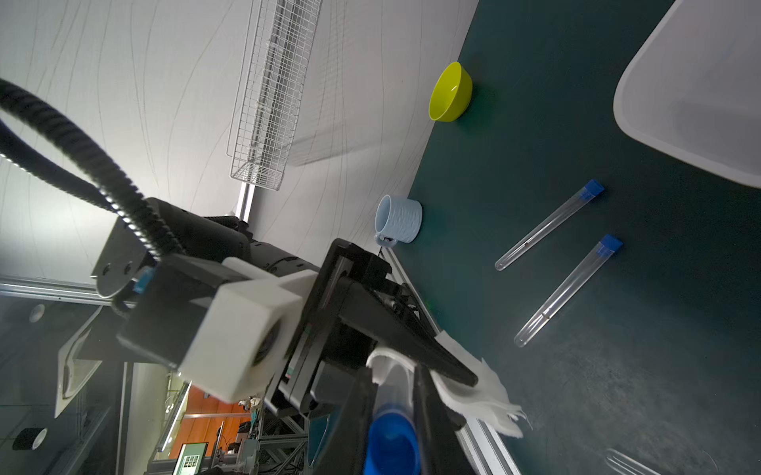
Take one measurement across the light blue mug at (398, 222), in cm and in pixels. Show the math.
Physical size ~ 11.2 cm
Endpoints: (375, 219), (420, 225)
Size in the image = sqrt((420 - 375)**2 + (225 - 219)**2) = 45 px
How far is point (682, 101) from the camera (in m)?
0.23
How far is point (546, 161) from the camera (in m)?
0.36
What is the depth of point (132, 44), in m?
0.50
